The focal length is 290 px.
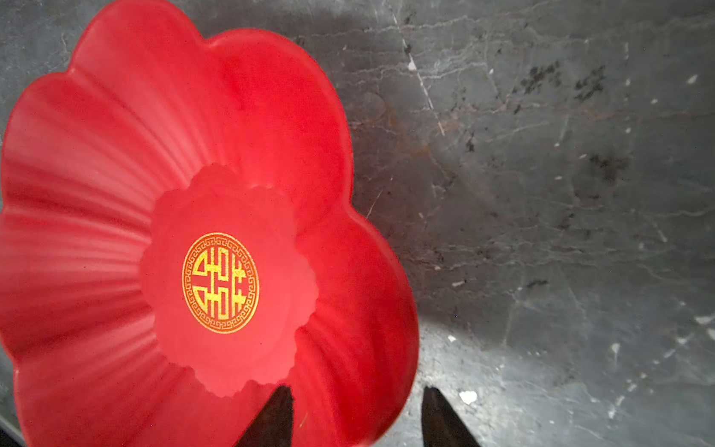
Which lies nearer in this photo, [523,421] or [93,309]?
[523,421]

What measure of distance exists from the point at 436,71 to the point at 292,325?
0.14 meters

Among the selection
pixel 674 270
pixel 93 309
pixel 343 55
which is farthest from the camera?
pixel 93 309

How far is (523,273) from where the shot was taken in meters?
0.13

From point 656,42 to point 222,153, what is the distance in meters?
0.20

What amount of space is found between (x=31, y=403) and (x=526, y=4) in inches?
12.48

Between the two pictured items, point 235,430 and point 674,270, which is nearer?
point 674,270

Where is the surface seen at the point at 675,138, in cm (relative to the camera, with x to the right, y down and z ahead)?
(12.4, -3.1, 11.3)

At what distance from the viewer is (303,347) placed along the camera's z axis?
0.497 ft

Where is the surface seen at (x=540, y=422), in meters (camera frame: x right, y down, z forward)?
(0.084, 0.086, 0.129)

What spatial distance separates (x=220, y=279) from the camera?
0.567ft

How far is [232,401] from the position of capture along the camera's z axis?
6.54 inches

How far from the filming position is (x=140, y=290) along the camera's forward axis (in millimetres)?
191

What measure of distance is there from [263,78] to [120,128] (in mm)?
109

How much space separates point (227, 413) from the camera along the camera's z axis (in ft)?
0.54

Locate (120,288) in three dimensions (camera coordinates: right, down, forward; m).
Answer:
(-0.154, 0.040, 0.186)

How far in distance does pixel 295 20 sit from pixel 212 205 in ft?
0.36

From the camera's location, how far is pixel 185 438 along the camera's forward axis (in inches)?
6.30

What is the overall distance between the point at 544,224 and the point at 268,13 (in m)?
0.18

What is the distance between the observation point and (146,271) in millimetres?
191

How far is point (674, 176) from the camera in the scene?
11.3 cm

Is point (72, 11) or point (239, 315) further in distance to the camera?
point (72, 11)

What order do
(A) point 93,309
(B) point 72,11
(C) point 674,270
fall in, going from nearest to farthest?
1. (C) point 674,270
2. (A) point 93,309
3. (B) point 72,11
